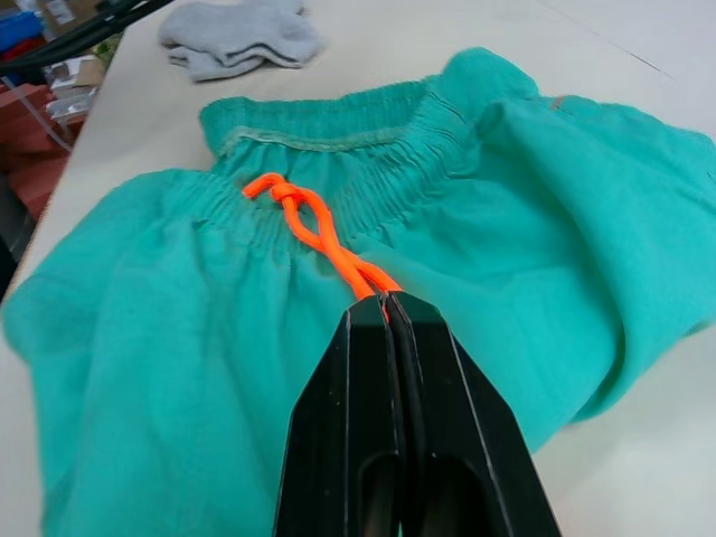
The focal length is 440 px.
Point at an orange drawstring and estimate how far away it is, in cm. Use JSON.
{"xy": [316, 234], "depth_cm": 18.5}
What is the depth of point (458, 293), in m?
0.14
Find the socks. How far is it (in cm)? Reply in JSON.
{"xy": [237, 37], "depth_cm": 36.3}
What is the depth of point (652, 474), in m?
0.13
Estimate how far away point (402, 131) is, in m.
0.21
